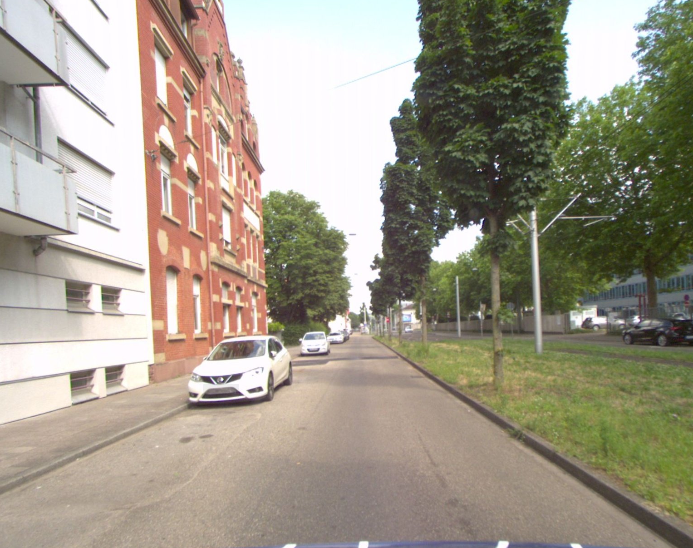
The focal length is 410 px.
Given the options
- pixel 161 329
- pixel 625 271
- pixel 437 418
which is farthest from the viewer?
pixel 625 271

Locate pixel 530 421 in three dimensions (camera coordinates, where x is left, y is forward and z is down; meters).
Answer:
(-2.84, 5.97, 2.25)

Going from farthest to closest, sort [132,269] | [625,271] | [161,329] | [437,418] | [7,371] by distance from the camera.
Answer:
[625,271], [161,329], [132,269], [7,371], [437,418]

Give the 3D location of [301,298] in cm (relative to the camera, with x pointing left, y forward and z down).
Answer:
(448, 4298, 266)

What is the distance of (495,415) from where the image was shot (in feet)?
21.6

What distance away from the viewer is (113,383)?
10963 millimetres

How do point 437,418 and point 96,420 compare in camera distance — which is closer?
point 437,418

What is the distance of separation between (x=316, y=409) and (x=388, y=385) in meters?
3.71

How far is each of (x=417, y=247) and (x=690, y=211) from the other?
53.5 feet

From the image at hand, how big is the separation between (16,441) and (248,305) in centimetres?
1657

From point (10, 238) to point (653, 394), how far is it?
12364 millimetres

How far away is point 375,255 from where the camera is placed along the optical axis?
39.5m

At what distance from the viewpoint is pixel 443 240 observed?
64.3 feet

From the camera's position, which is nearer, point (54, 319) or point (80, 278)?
point (54, 319)

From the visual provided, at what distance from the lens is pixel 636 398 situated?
733cm

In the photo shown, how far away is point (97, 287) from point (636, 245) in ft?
111

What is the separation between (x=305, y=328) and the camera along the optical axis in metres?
45.4

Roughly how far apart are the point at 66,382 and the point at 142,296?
3.97 m

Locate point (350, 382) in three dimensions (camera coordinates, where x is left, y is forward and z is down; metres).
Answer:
(-0.15, 12.36, 3.36)

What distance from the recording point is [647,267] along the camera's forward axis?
2912 cm

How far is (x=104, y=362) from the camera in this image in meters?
10.5

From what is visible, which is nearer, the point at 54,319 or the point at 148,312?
the point at 54,319

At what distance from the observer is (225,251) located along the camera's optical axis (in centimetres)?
2031
